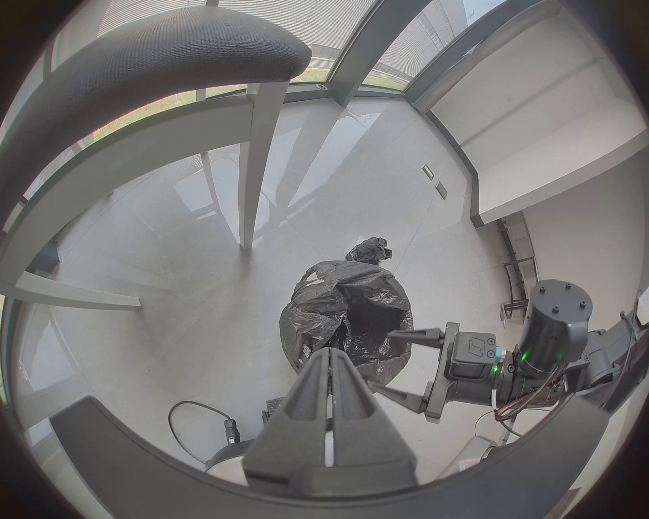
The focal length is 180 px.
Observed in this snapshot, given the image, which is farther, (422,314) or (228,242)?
(422,314)

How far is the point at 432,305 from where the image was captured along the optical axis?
72.3cm

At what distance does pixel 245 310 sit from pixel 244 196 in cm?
29.9

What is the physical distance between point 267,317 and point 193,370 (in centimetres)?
23.5

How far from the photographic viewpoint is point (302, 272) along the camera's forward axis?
504 mm

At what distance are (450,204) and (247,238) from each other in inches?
53.00

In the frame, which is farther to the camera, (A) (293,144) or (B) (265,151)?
(A) (293,144)

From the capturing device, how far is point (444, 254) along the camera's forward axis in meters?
0.864

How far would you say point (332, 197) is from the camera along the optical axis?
2.024ft

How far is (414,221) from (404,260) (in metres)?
0.245

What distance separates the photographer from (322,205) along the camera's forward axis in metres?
0.590

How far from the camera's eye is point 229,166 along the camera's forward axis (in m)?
0.477

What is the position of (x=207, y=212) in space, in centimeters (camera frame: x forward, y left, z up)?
(42.0, 32.7, 13.4)

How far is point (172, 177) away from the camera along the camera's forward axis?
387 mm

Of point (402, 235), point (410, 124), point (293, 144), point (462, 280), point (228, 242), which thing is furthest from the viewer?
point (410, 124)

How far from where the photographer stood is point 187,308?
13.78 inches

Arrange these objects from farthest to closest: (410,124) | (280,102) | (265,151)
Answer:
(410,124) > (265,151) > (280,102)

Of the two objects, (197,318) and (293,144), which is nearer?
(197,318)

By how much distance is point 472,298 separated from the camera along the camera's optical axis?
0.930 meters

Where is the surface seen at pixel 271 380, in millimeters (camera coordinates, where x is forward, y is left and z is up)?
(392, 140, -314)

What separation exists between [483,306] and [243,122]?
5.268ft

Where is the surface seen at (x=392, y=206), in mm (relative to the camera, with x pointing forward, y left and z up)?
(753, -310, 247)

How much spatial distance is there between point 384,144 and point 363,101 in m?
0.462
